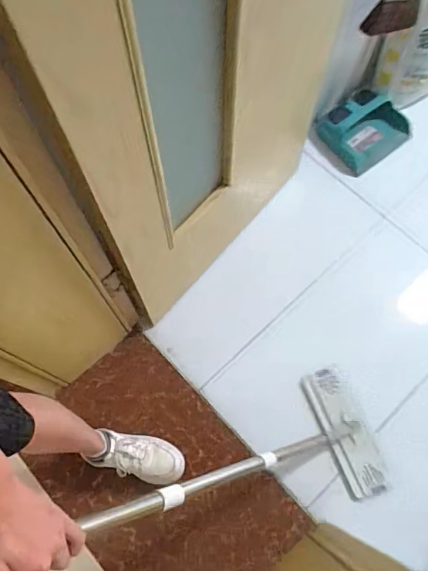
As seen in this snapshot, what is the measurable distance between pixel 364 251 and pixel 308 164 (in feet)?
1.039

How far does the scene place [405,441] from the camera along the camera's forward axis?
3.560 feet

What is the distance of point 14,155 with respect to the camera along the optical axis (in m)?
0.526

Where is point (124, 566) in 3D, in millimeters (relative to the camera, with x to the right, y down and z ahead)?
(-213, 668, 1020)

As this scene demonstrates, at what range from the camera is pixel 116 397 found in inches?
45.24

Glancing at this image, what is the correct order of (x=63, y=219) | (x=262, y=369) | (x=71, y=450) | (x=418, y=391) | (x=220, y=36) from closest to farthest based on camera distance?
1. (x=220, y=36)
2. (x=63, y=219)
3. (x=71, y=450)
4. (x=418, y=391)
5. (x=262, y=369)

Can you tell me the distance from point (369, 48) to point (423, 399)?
0.870 meters

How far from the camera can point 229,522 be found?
1052mm

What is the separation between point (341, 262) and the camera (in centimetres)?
126.9

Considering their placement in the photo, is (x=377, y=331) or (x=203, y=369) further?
(x=203, y=369)

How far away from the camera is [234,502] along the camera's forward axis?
1.066 m

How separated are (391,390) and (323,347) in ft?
0.688

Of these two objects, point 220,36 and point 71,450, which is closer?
point 220,36

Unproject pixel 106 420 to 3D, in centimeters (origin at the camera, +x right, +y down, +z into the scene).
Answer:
(-28.2, 35.2, 112.7)

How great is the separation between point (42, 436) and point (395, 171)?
3.787 feet

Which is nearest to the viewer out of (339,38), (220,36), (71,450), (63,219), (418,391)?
(220,36)

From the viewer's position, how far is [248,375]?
129.9cm

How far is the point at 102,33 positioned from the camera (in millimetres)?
561

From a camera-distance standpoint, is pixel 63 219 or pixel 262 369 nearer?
pixel 63 219

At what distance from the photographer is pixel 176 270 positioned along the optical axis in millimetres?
1094

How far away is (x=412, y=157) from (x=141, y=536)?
4.203ft

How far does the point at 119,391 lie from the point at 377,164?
97.0 cm

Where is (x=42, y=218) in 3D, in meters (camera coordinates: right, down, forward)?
(-0.248, -0.097, 0.633)
